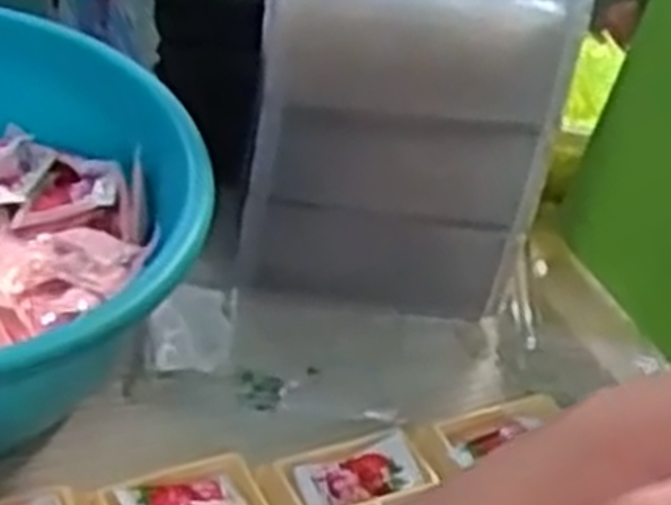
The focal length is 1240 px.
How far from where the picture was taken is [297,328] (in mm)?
641

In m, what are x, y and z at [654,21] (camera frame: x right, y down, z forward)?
(0.143, -0.104, 0.583)

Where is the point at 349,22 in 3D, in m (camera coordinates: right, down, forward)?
(0.006, -0.101, 0.554)

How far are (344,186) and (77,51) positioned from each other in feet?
0.491

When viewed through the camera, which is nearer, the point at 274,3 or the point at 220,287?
the point at 274,3

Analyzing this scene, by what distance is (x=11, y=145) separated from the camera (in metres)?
0.608

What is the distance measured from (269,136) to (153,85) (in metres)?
0.065

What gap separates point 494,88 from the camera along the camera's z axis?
57.2cm

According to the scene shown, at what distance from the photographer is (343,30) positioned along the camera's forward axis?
0.555 metres

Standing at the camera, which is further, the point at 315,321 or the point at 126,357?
the point at 315,321

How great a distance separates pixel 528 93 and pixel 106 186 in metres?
0.198

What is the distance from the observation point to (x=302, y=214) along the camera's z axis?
60.8 cm

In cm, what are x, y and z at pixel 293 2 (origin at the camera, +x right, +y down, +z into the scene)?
(-1.9, -11.0, 54.7)

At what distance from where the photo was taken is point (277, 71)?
1.862 feet

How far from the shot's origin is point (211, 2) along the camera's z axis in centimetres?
65.4

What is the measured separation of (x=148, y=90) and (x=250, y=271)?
0.341 feet

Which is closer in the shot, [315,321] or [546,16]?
[546,16]

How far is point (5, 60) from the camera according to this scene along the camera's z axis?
0.616 meters

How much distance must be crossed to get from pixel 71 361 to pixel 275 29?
18.5 centimetres

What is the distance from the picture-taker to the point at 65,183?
1.967ft

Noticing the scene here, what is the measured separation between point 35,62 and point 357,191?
0.176 meters
